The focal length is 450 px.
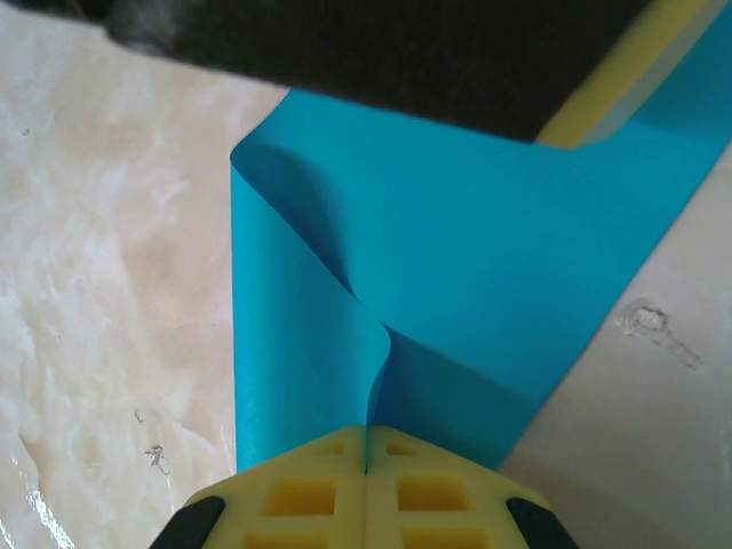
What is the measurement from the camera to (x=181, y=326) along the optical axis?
5.07 inches

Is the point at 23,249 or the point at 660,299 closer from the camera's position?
the point at 660,299

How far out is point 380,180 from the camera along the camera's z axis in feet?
0.34

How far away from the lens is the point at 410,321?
0.318ft

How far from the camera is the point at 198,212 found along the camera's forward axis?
0.434 ft

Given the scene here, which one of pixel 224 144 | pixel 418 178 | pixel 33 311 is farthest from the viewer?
pixel 33 311

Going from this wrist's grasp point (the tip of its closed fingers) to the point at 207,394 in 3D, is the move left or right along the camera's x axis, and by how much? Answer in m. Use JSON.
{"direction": "left", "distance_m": 0.044}

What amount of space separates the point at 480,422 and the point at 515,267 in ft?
0.10

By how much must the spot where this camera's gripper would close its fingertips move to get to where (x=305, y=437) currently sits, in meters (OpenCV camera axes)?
(-0.015, 0.001, 0.010)

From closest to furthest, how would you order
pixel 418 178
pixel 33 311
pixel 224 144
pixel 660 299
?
pixel 660 299 < pixel 418 178 < pixel 224 144 < pixel 33 311

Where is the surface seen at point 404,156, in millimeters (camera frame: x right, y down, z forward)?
(9, -28, 101)

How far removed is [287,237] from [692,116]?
0.283 feet

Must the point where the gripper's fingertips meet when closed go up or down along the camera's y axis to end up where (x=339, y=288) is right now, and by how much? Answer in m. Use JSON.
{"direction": "up", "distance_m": 0.033}

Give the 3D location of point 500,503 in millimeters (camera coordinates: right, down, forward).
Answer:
(18, 31, 61)

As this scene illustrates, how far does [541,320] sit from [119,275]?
0.420 ft

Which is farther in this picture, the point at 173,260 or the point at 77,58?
the point at 77,58

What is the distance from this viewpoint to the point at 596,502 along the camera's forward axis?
7.8 cm

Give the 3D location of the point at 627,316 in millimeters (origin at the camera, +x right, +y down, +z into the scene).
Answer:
(47, 7, 80)

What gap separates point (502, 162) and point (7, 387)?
0.616 feet

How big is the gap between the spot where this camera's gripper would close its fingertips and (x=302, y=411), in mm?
20

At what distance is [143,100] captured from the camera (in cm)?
15.2

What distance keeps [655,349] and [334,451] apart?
5.9 cm

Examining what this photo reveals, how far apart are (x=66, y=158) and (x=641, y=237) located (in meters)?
0.19

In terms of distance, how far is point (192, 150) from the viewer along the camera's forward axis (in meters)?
0.14

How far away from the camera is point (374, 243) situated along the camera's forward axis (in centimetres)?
10.3

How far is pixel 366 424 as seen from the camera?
96 mm

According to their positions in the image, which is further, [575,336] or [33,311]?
[33,311]
